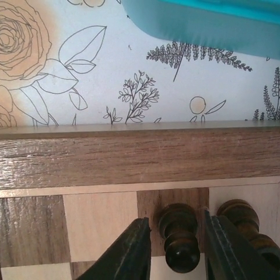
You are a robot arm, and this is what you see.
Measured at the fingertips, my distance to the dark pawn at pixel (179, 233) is 0.6 centimetres.
